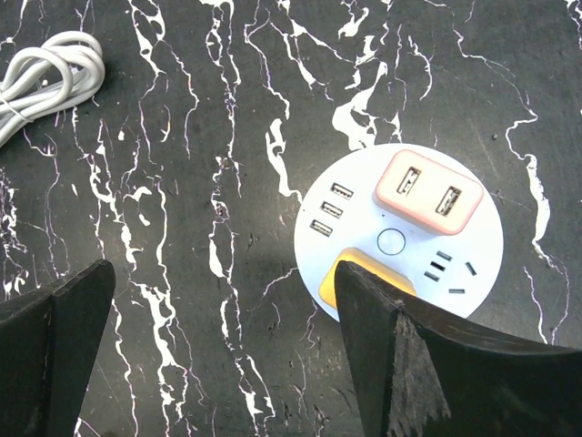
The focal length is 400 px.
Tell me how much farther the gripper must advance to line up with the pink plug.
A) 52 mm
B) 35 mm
B
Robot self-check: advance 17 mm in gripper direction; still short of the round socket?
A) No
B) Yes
B
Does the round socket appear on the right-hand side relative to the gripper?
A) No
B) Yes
B
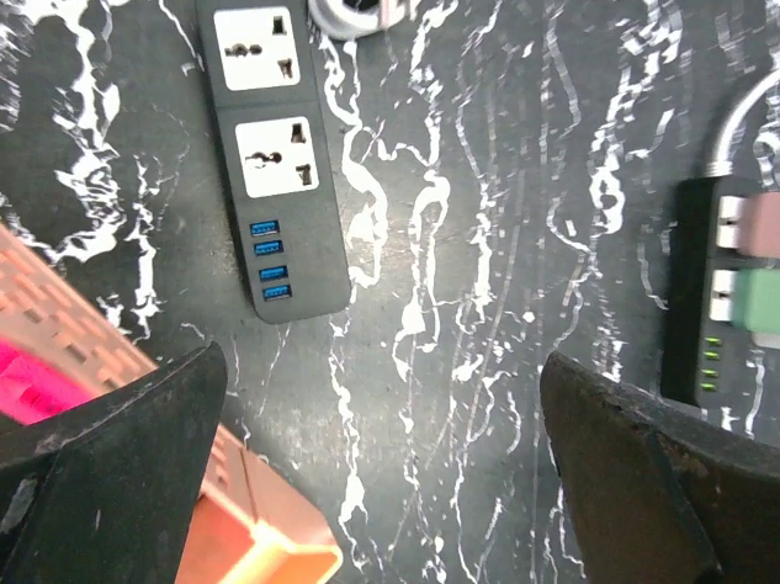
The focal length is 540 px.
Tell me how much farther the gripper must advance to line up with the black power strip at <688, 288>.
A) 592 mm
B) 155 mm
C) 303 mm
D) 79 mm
B
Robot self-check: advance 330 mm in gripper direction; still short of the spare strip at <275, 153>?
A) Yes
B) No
B
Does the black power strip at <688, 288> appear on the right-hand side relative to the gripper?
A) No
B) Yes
B
